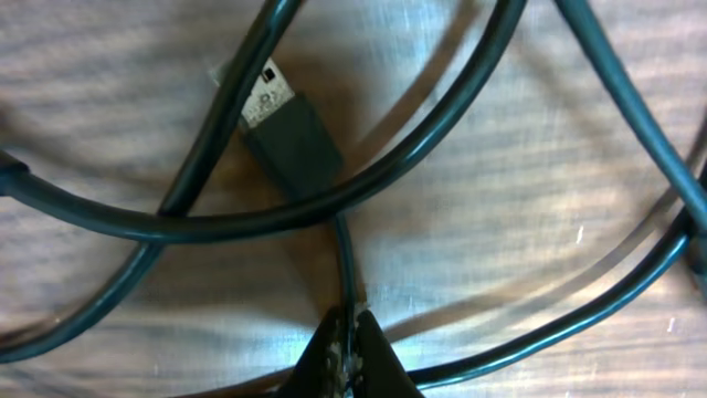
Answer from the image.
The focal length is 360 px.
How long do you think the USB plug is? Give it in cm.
It's 2.6 centimetres long.
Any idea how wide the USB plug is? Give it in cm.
About 1.6 centimetres across.
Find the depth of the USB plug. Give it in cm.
It's roughly 7.5 centimetres from the lens.
